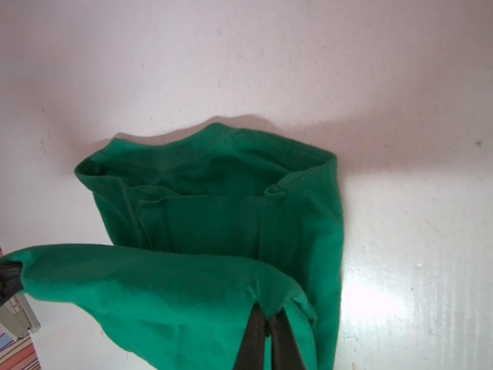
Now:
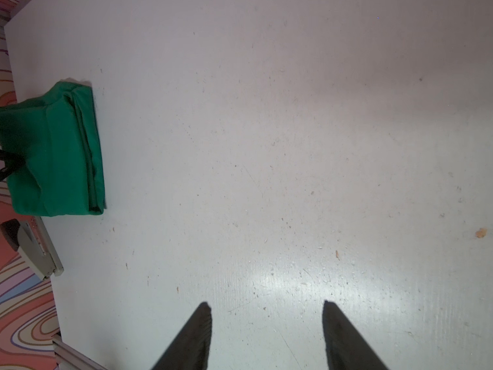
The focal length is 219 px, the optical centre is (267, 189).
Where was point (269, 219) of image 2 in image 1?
hidden
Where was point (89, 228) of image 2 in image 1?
hidden
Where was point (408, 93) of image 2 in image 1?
[459, 167]
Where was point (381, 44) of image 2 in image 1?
[413, 89]
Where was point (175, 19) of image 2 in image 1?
[118, 47]
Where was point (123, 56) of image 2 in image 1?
[65, 93]
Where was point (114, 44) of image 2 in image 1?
[53, 78]
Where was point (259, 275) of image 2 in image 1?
out of view
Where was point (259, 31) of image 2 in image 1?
[227, 65]
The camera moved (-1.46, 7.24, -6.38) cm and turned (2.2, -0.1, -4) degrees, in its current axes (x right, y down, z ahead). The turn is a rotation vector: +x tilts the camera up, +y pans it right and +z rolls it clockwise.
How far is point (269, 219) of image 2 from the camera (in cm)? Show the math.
Match in image 1: hidden, so can't triangulate
Depth by eye ≈ 24.6 cm
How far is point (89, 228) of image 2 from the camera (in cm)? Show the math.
Match in image 1: hidden, so can't triangulate
Depth by eye ≈ 42.2 cm
